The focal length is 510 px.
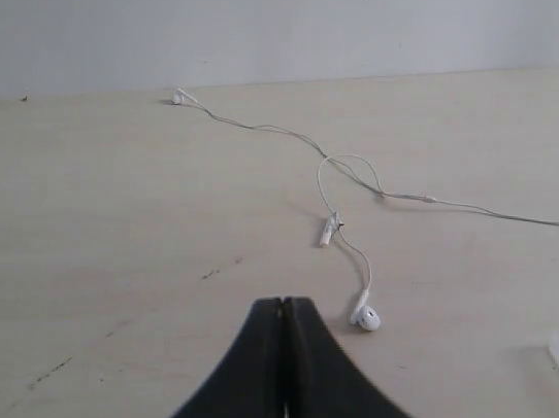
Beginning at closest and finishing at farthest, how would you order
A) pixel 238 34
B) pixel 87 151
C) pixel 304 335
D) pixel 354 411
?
pixel 354 411, pixel 304 335, pixel 87 151, pixel 238 34

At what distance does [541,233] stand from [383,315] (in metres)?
0.166

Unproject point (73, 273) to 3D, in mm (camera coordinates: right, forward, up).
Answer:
(-157, 389, -49)

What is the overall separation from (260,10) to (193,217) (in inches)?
12.25

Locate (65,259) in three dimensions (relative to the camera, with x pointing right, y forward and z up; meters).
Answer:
(-0.168, 0.401, -0.040)

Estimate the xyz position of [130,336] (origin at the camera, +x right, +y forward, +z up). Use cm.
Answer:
(-9.9, 33.9, -8.4)

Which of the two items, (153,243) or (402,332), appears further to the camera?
(153,243)

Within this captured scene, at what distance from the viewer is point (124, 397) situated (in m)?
0.302

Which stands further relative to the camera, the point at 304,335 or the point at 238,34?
the point at 238,34

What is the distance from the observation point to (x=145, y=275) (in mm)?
385

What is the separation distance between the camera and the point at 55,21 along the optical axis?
1.971 feet

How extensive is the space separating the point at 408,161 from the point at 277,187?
13.9 centimetres

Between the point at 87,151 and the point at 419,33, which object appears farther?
the point at 419,33

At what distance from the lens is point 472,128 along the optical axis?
56.5cm

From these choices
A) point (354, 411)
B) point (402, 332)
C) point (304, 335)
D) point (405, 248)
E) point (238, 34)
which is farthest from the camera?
point (238, 34)

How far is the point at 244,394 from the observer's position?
0.077 m

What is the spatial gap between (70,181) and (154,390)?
0.265 meters

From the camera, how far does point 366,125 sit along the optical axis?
0.577 metres

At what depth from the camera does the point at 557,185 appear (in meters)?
0.471

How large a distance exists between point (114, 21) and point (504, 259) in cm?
50.3

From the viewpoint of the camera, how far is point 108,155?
533 mm

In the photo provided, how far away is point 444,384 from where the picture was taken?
305mm

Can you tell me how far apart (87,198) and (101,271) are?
0.108 meters
